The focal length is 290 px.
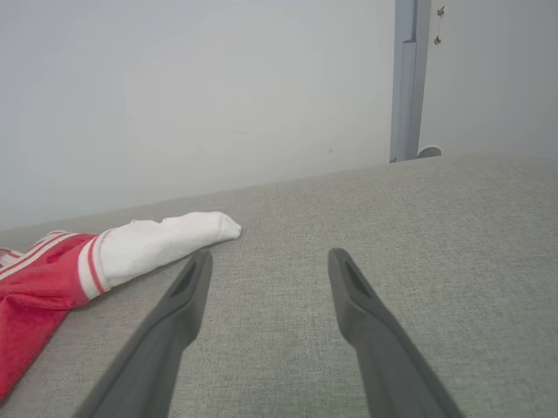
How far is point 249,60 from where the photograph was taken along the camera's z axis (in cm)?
41.8

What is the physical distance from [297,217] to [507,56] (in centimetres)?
49.1

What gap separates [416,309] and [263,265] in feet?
0.369

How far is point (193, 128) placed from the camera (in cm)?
47.3

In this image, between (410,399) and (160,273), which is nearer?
(410,399)

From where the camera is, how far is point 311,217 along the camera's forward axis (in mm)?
275

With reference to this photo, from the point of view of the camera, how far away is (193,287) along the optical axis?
84 mm

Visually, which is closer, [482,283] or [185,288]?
[185,288]

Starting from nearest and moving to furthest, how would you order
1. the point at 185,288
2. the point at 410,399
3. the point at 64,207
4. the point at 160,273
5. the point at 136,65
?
the point at 410,399 < the point at 185,288 < the point at 160,273 < the point at 136,65 < the point at 64,207

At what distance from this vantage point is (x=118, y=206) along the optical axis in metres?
0.550

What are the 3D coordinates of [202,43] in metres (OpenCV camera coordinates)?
(-0.109, -0.237, 0.402)

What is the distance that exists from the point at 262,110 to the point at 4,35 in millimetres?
387

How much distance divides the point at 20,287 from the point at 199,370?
160 mm

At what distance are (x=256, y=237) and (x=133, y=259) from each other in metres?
0.105

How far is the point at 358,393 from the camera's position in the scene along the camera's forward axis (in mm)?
154

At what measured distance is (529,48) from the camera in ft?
1.556

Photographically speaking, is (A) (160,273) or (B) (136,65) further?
(B) (136,65)

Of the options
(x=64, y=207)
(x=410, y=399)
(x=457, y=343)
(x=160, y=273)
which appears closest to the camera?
(x=410, y=399)

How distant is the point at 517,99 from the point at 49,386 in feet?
2.454

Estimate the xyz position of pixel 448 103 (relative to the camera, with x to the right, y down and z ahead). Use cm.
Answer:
(30.5, -19.0, 52.9)

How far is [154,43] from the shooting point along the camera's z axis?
0.398m

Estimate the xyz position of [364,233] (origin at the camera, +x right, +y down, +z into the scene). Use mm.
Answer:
(72, 21, 247)

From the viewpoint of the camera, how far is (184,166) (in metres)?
0.511
